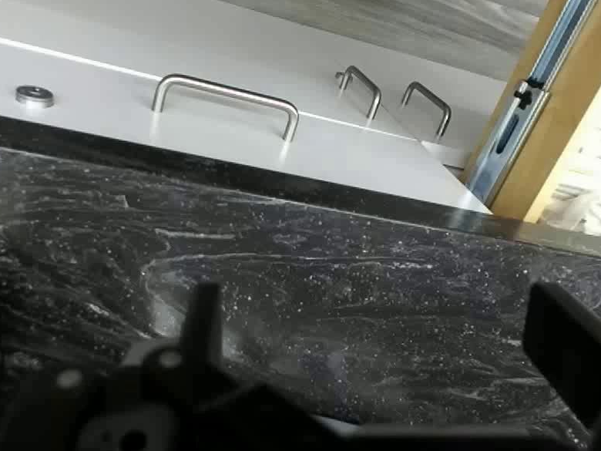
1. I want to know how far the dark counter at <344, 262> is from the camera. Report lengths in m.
0.356 m.
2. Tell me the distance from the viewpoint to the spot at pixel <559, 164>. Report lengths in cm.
44.4 cm.
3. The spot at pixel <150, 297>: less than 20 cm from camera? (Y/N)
N.
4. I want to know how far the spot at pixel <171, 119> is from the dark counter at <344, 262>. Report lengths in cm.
17.8 cm.
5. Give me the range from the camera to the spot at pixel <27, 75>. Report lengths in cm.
42.2 cm.
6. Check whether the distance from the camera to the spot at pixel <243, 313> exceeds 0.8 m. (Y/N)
N.
